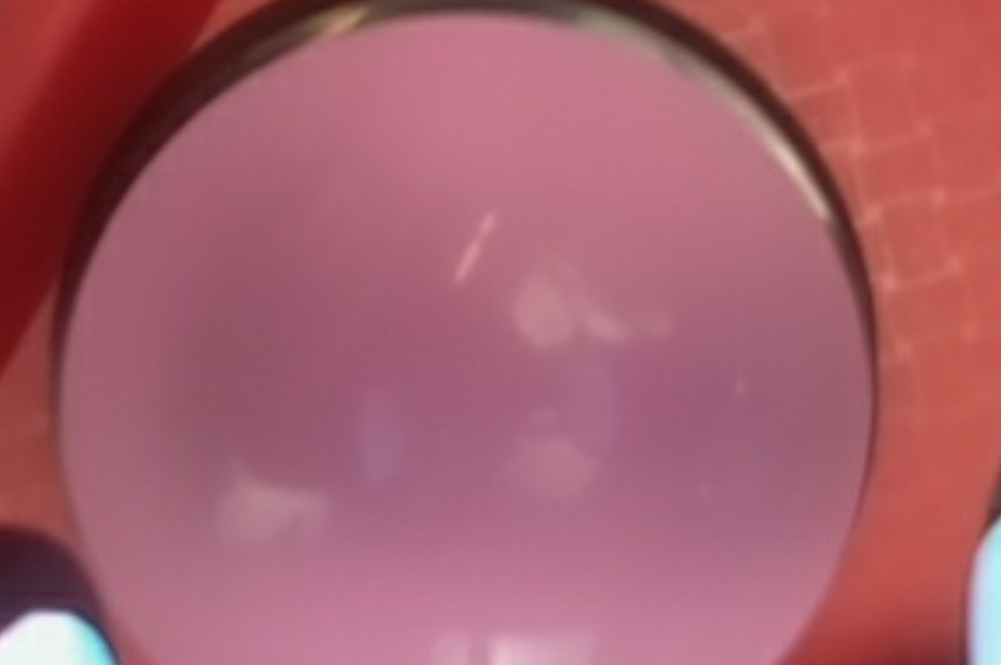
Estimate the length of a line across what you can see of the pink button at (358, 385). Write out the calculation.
Real size ≈ 6.9 cm
Opposite edges: (57, 385), (873, 385)
Apparent size = 873 - 57 = 816 px
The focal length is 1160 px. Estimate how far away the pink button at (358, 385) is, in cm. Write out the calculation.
Distance = focal length × real size / apparent size = 1160 × 6.9 / 816 = 9.8 cm
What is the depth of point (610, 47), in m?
0.098
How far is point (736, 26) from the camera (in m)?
0.128
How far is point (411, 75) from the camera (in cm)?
9.6
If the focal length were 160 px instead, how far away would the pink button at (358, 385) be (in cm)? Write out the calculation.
Distance = focal length × real size / apparent size = 160 × 6.9 / 816 = 1.4 cm
